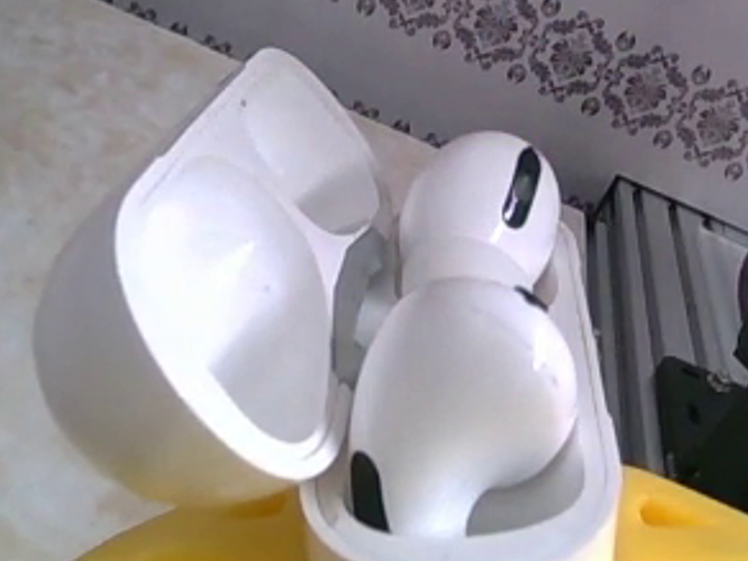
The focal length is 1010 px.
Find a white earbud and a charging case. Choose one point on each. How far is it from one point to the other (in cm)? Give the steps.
White earbud: pixel (467, 382), depth ≈ 6.5 cm
Charging case: pixel (211, 298), depth ≈ 6.5 cm
Difference across the image ≈ 1.7 cm
Depth difference = 6.5 - 6.5 = 0.0 cm
Straight-line distance = sqrt(difference across the image^2 + depth difference^2) = sqrt(1.7^2 + 0.0^2) = 1.7 cm
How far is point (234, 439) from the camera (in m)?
0.059
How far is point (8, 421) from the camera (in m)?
0.364
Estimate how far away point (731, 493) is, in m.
0.455
